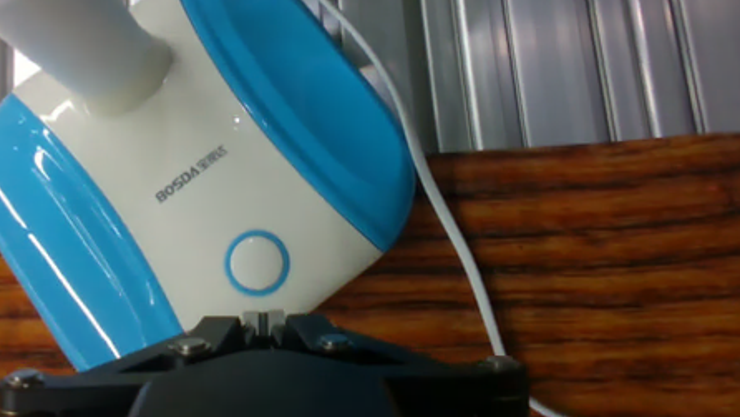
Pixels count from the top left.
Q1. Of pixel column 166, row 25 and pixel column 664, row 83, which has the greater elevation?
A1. It's pixel column 166, row 25.

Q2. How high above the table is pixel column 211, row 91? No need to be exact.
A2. It's 3 cm up.

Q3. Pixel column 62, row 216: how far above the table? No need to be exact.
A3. Its height is 3 cm.

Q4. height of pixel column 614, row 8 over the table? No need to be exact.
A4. It's 0 cm up.

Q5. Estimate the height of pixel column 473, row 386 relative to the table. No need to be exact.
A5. It's 20 cm up.

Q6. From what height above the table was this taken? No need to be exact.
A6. It's 33 cm up.

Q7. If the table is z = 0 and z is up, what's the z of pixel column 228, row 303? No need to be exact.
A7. Its height is 3 cm.

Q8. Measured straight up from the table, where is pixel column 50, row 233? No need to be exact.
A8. Its height is 3 cm.

